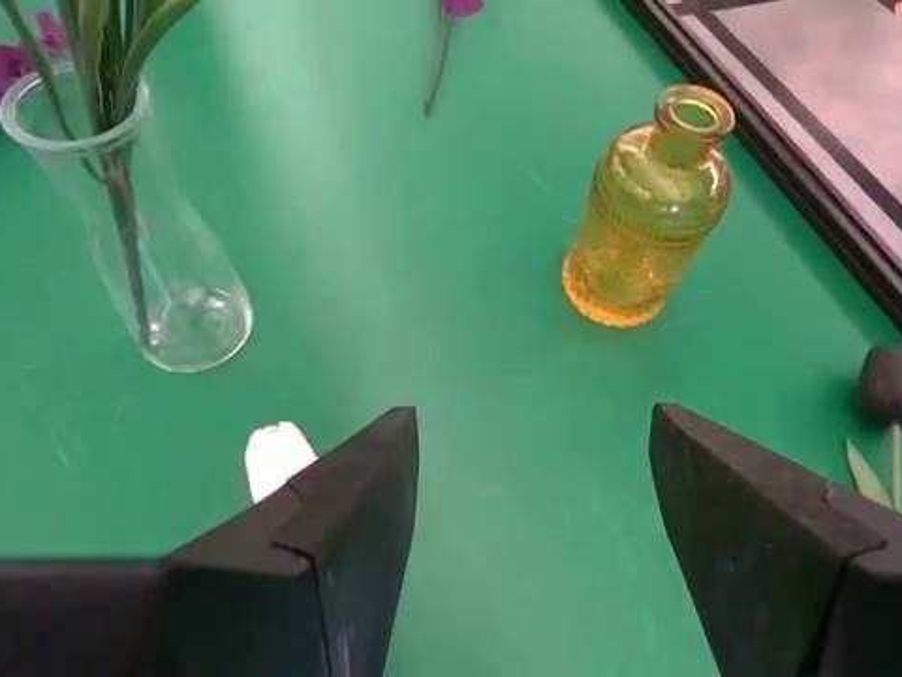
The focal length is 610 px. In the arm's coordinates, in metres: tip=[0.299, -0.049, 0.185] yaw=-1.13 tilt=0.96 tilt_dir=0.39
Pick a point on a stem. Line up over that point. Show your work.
Stem: pixel (895, 429)
Spot straight below the gripper: (466, 618)
Offset right in the image ≈ 0.225 m
Offset up in the image ≈ 0.091 m
Image right, in the arm's axes = (cos(yaw), sin(yaw)) = (cos(-1.13), sin(-1.13)) = (0.427, -0.904)
Image up, in the arm's axes = (-sin(yaw), cos(yaw)) = (0.904, 0.427)
Move = offset right * image right + offset up * image up = 0.225 * (0.427, -0.904) + 0.091 * (0.904, 0.427) = (0.178, -0.165) m
Target = tip + move = (0.299, -0.049) + (0.178, -0.165) = (0.477, -0.214) m
Length of the move = sqrt(0.178^2 + (-0.165)^2) = 0.243 m
Lined up to begin with (within 0.02 m)? 0.243 >= 0.02, so no
